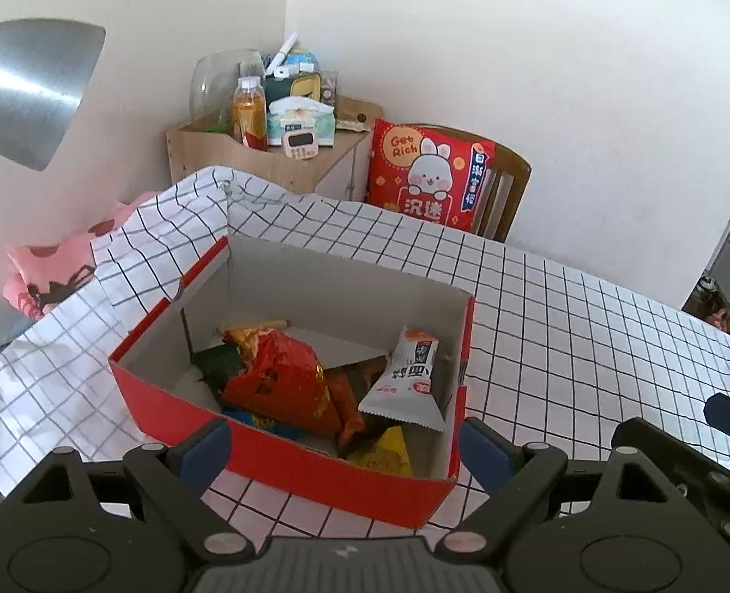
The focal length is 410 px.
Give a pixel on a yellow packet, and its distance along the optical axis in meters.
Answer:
[386,452], 0.328 meters

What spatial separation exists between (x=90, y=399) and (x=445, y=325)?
1.287 feet

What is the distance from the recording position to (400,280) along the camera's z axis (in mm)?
416

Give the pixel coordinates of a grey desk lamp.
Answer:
[17,92]

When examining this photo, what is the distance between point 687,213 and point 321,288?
52.61 inches

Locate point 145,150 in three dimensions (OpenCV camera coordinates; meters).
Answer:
(-0.439, -0.305, 0.706)

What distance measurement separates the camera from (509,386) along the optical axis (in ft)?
1.48

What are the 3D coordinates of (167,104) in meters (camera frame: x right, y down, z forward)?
(-0.408, -0.413, 0.722)

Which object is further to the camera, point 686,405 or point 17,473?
point 686,405

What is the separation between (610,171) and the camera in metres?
1.08

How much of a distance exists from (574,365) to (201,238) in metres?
0.56

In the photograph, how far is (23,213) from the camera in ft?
1.51

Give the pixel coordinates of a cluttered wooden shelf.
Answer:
[254, 162]

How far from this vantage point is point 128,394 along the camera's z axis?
0.957 ft

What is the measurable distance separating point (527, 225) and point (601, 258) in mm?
302

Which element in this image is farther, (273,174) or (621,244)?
(621,244)

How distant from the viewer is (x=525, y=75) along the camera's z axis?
1005 millimetres

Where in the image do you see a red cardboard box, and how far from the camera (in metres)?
[296, 467], 0.277 metres

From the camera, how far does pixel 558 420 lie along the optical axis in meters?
0.42

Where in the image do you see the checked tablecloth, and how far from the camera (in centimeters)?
(568, 332), 54.0 centimeters

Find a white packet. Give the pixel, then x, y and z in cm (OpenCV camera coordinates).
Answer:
[408, 382], at (3.8, 7.3, 34.4)

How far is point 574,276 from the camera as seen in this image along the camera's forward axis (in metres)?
0.66

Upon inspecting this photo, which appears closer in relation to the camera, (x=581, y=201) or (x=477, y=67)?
(x=477, y=67)
